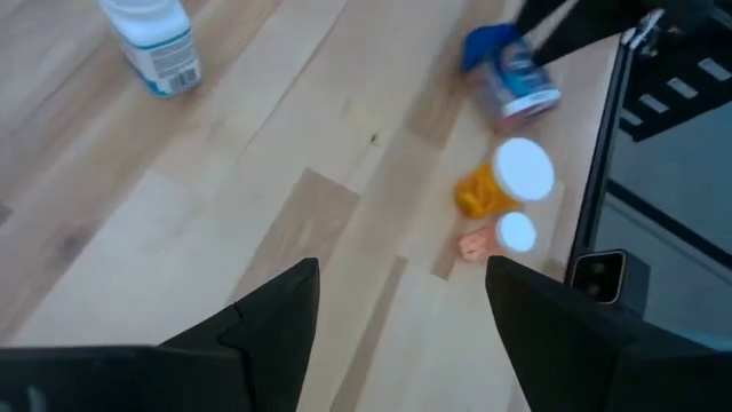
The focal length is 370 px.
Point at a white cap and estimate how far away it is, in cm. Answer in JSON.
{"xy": [522, 161], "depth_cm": 24.8}
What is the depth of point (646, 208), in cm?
152.2
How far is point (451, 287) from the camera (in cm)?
28.0
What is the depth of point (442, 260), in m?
0.284
